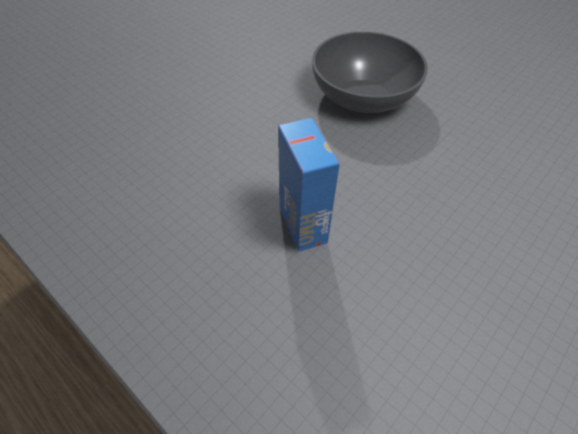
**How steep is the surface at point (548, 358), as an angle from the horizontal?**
0 deg

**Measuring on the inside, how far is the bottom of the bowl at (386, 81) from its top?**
3.8cm

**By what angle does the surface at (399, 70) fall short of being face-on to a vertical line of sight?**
49 deg

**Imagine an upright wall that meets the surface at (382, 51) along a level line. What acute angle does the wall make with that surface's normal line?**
64 deg

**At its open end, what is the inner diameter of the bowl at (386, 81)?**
10.6cm

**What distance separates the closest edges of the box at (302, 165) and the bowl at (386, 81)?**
9.9cm

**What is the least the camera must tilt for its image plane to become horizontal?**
37 deg

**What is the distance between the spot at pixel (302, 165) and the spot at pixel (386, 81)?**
23.9cm

